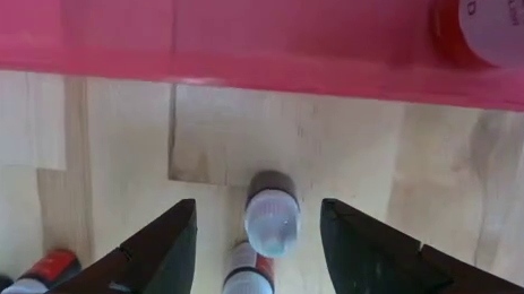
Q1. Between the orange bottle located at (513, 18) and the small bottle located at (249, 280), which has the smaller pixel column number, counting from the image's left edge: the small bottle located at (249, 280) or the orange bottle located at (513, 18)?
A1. The small bottle

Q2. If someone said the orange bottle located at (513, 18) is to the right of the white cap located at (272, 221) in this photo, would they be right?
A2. Yes

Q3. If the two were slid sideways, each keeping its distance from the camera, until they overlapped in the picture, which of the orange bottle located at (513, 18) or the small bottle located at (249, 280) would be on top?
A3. The orange bottle

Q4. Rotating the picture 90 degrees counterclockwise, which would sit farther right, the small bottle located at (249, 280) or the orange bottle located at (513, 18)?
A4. The small bottle

